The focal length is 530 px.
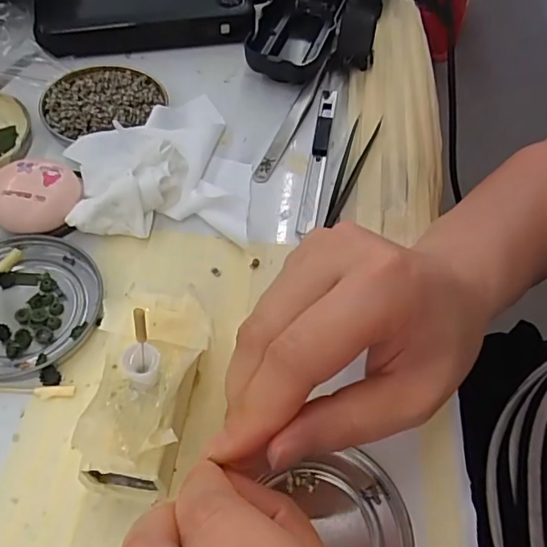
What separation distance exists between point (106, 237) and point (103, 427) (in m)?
0.121

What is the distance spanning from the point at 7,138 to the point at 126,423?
22.0cm

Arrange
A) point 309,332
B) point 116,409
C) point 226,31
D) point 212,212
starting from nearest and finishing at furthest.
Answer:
point 309,332 < point 116,409 < point 212,212 < point 226,31

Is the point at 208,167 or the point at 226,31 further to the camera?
the point at 226,31

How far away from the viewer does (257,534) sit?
12.1cm

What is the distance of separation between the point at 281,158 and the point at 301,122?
0.035 metres

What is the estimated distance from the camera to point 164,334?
0.743 feet

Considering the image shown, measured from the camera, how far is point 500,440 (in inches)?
13.71

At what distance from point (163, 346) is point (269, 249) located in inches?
3.80

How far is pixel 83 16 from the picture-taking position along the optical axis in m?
0.376

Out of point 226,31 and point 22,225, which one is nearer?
point 22,225

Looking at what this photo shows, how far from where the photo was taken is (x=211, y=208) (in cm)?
30.1

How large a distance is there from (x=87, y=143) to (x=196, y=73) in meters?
0.110

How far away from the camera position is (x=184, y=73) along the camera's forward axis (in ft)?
1.257

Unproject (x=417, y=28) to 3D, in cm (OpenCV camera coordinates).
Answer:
(11.9, -20.2, 43.6)

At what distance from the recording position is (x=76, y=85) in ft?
1.157

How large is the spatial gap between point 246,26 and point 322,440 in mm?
332

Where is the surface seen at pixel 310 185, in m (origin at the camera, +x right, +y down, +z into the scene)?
(0.023, -0.053, 0.320)

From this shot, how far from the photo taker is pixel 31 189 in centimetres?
27.8

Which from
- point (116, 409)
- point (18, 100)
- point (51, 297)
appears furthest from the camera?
point (18, 100)

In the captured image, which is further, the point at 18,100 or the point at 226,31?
the point at 226,31

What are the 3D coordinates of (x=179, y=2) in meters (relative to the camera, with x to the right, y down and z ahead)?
(-0.069, -0.198, 0.387)

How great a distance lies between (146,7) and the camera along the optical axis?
38.3 cm
